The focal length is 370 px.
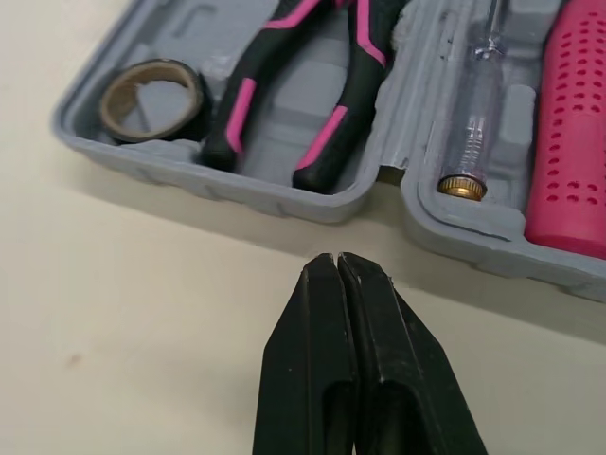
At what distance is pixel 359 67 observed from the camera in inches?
5.10

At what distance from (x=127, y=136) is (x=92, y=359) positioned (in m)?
0.076

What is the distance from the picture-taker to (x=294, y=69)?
143 mm

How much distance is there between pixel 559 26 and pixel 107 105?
16.6 centimetres

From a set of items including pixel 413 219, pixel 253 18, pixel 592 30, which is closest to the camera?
pixel 413 219

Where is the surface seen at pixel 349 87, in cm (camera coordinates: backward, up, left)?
(-12.7, 4.9, -1.6)

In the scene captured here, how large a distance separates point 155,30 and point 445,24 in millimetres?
117

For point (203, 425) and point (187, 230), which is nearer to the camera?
point (203, 425)

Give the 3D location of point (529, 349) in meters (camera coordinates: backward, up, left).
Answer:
(-0.105, -0.034, -0.064)

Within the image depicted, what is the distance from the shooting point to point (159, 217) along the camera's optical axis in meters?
0.135

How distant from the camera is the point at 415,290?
0.114m

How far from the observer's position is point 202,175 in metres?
0.116

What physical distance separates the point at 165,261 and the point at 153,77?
7.5 cm

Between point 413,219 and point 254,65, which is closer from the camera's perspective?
point 413,219

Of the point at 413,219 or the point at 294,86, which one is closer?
the point at 413,219

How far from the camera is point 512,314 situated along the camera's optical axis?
109mm

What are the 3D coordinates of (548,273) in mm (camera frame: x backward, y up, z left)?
(-99, -11, -66)

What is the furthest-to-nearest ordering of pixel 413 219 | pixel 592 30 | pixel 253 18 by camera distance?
1. pixel 253 18
2. pixel 592 30
3. pixel 413 219

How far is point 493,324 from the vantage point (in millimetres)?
108

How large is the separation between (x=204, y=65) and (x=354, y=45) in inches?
2.30

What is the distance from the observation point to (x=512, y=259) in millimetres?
99

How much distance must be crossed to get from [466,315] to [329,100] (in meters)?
0.086

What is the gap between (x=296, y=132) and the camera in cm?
13.2
